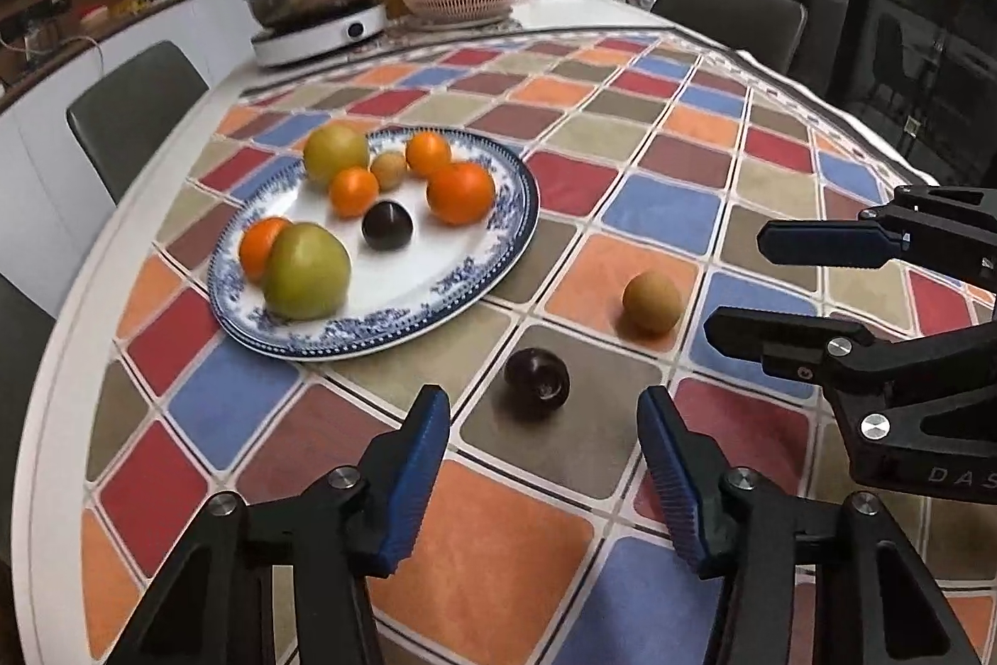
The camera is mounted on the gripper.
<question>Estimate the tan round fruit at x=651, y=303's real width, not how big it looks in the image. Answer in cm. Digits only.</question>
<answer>3.0</answer>
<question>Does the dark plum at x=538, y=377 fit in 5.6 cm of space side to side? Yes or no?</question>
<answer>Yes</answer>
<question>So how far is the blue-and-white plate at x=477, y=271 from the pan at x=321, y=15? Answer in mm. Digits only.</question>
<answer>600</answer>
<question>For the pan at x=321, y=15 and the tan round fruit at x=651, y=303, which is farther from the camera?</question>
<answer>pan</answer>
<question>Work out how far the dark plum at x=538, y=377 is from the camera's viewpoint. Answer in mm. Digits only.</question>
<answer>160</answer>
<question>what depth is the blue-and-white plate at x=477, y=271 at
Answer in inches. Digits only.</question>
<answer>8.3</answer>
